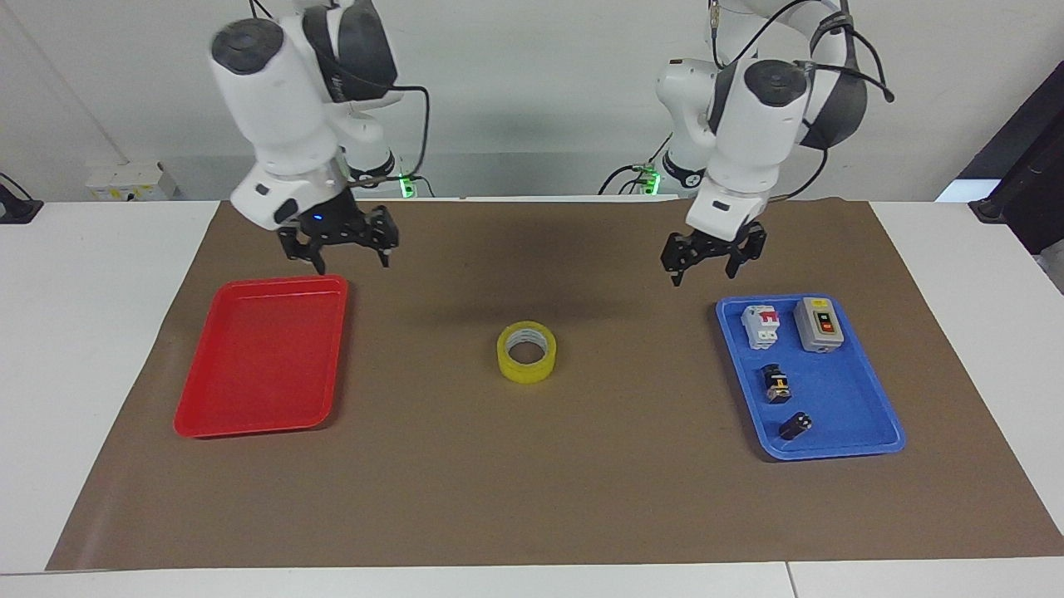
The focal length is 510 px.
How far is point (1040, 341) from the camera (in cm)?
104.8
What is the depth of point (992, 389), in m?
0.98
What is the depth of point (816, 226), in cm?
121.1
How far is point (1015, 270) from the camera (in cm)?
116.2
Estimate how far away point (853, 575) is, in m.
0.78
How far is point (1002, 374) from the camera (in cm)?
99.7
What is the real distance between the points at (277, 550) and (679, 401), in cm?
71.2
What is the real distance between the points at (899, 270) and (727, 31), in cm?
65.1
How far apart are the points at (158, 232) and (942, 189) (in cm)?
277.5
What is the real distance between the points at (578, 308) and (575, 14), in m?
0.96
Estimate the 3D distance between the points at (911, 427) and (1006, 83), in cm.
158.3
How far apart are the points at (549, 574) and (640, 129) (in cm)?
153.4
